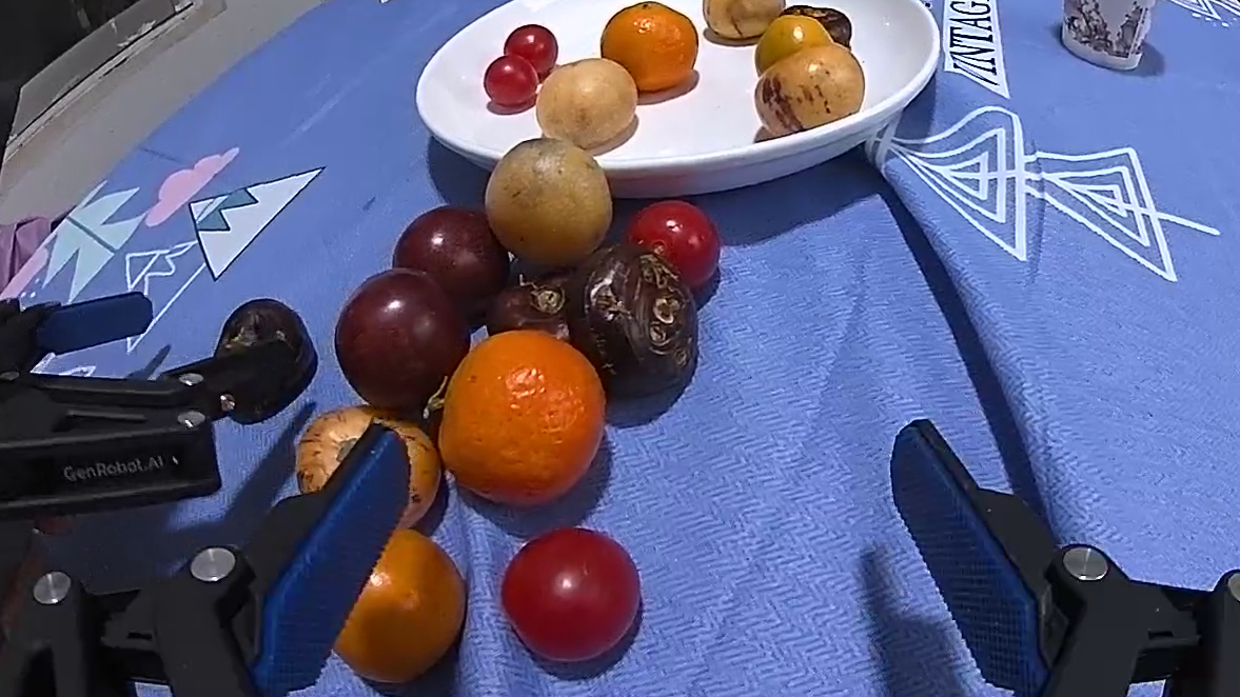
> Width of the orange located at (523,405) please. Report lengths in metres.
0.039 m
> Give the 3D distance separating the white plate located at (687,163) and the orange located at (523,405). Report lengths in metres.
0.099 m
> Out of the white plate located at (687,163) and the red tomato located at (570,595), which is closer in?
The red tomato
